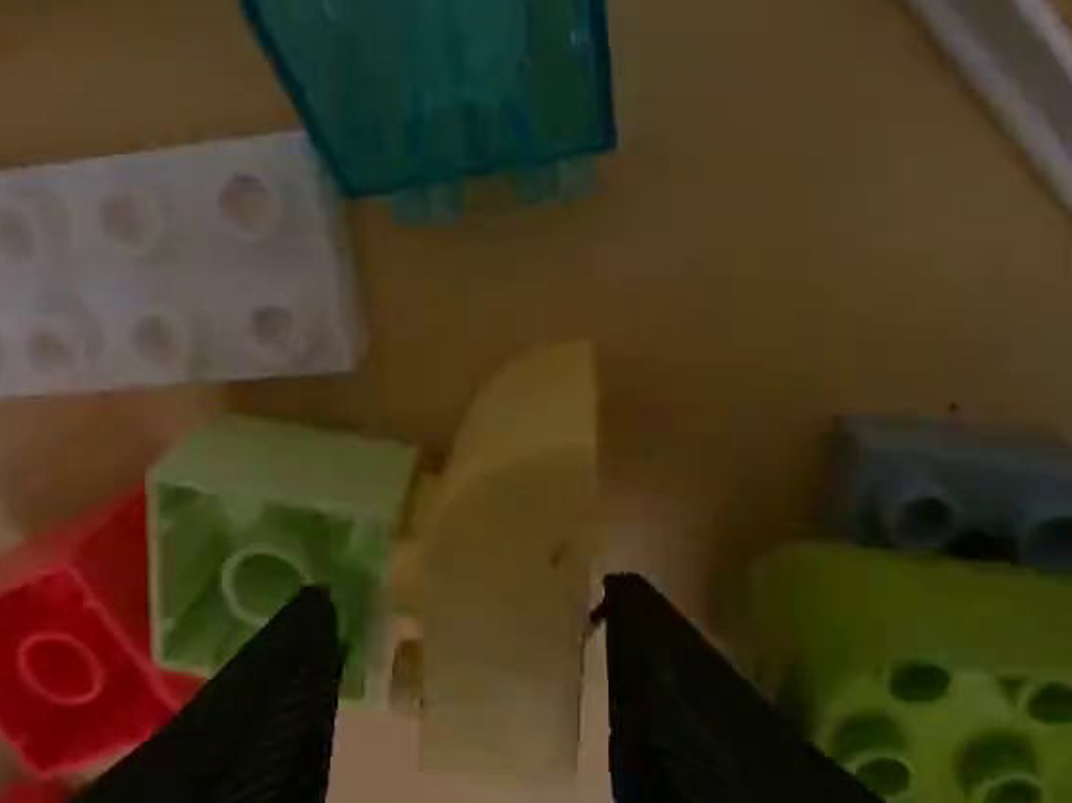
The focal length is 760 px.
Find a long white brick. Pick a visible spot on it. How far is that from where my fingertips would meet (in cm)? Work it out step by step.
Where the fingertips would meet: at (474, 620), depth ≈ 9.5 cm
Long white brick: at (87, 273), depth ≈ 10.7 cm
Forward = object depth - fingertip depth = 10.7 - 9.5 = 1.2 cm
Right of the fingertips ≈ -5.5 cm
Down from the fingertips ≈ -4.5 cm
Straight-line distance = √(forward² + right² + down²) = √(1.2² + (-5.5)² + (-4.5)²) = 7.2 cm
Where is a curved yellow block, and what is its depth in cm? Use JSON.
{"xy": [503, 591], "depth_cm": 8.4}
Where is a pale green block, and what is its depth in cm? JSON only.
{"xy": [271, 541], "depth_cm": 9.5}
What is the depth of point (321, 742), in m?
0.086
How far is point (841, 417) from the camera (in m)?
0.106
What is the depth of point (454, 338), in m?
0.110
